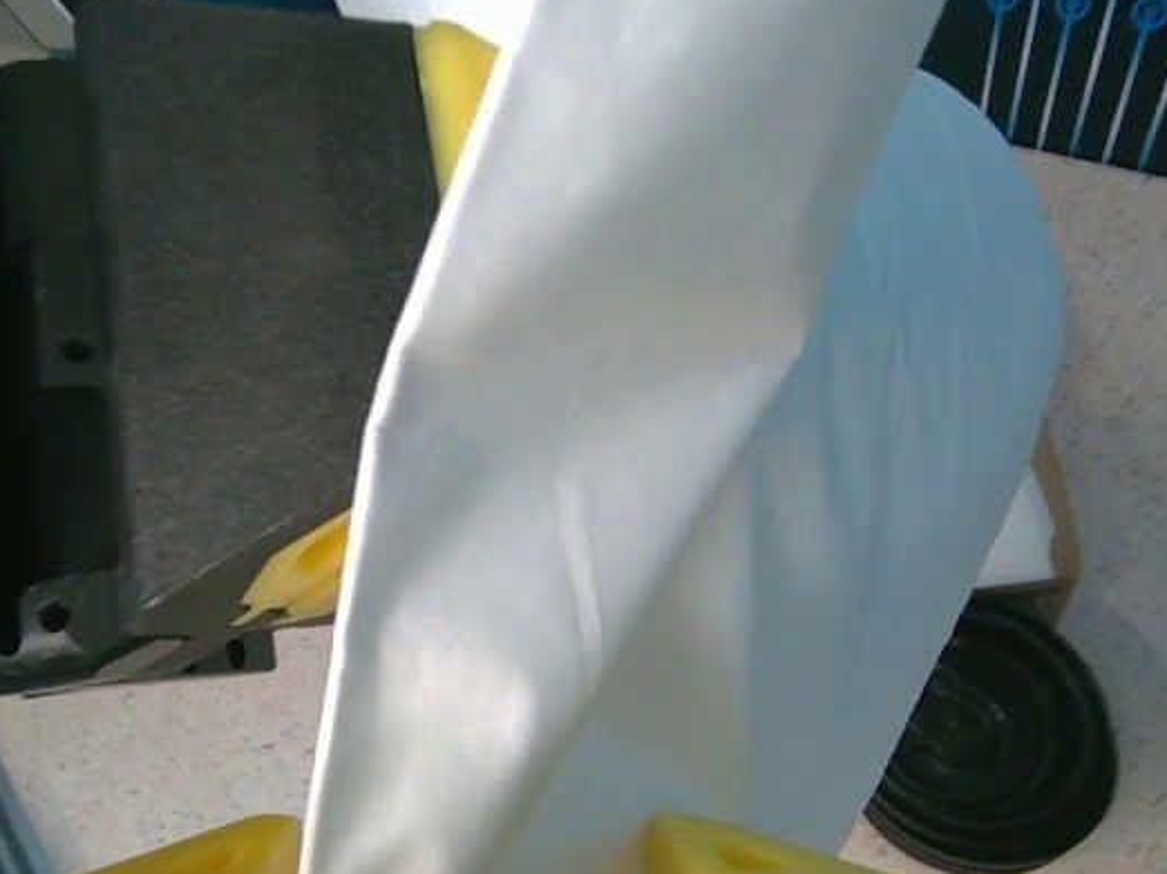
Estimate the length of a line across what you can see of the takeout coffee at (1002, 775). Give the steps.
Physical span ≈ 9.3 cm
Endpoints: (956, 873), (1067, 641)
Span in the image = √((1067 - 956)² + (873 - 641)²) = 257 px
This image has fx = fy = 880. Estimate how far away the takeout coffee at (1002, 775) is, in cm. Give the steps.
Depth = focal length × physical span / span in the image = 880 × 9.3 / 257 = 31.8 cm
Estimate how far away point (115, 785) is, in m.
0.506
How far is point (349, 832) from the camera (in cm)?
7.7
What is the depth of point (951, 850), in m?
0.309
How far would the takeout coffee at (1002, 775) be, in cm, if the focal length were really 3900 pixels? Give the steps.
Depth = focal length × physical span / span in the image = 3900 × 9.3 / 257 = 141.1 cm
